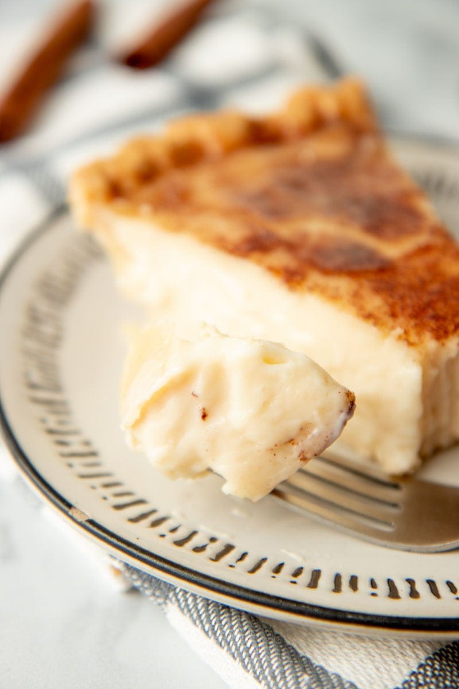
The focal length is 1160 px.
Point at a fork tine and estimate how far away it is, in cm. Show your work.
Position in the image: (334, 514)
Endpoints: (273, 490), (389, 537)
Size in the image = sqrt((389 - 273)**2 + (537 - 490)**2) = 125 px
True size ~ 2.8 cm
Distance = focal length * true size / size in the image = 1160 * 2.8 / 125 = 26.0 cm
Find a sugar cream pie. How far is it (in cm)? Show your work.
Position in the image: (228, 406)
Endpoints: (123, 385), (342, 428)
Size in the image = sqrt((342 - 123)**2 + (428 - 385)**2) = 223 px
True size ~ 4.8 cm
Distance = focal length * true size / size in the image = 1160 * 4.8 / 223 = 25.0 cm
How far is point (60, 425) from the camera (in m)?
0.288
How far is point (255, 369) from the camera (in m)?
0.248
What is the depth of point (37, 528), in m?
0.283
